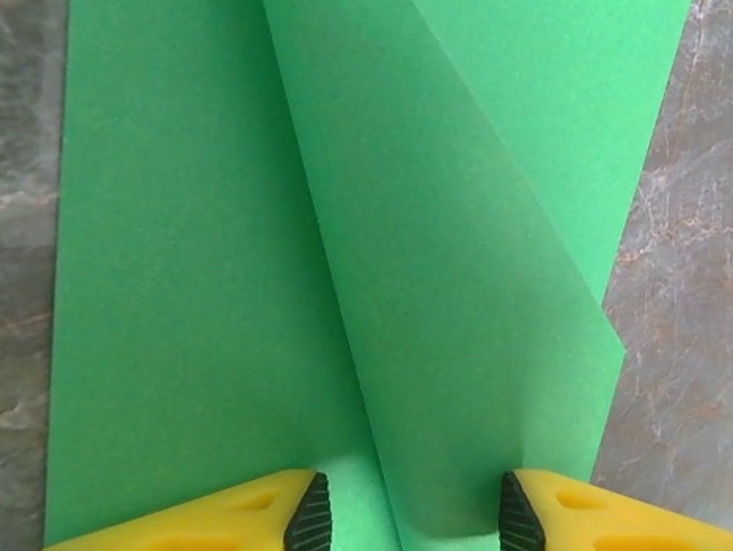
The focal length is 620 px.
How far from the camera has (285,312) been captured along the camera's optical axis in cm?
8.3

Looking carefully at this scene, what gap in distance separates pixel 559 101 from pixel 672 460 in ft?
0.39

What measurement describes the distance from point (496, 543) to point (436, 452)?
24mm

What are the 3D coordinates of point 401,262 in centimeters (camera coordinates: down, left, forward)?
(-0.2, -0.5, 8.4)

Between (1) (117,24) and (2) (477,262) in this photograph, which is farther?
(2) (477,262)

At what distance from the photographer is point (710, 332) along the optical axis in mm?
165

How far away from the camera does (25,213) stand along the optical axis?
0.208ft

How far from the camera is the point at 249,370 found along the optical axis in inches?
3.23

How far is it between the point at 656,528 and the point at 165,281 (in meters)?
0.06

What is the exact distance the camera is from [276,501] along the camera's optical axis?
0.08 m

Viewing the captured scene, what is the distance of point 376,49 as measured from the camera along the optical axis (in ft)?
0.24

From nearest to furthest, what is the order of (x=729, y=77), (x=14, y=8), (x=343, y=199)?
(x=14, y=8) < (x=343, y=199) < (x=729, y=77)

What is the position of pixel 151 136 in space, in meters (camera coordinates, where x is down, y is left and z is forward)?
(-0.015, 0.023, 0.068)

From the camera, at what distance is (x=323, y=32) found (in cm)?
7.1

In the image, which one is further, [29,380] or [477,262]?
[477,262]

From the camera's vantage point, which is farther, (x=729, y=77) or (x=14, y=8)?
(x=729, y=77)

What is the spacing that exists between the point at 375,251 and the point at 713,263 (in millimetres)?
115

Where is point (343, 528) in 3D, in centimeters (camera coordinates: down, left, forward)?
(4.0, 0.4, 9.9)

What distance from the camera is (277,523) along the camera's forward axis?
0.07 m

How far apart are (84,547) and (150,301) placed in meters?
0.03

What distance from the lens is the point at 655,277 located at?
0.457ft

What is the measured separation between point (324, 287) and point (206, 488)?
0.03 m

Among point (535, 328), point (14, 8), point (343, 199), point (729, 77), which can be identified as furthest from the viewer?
point (729, 77)
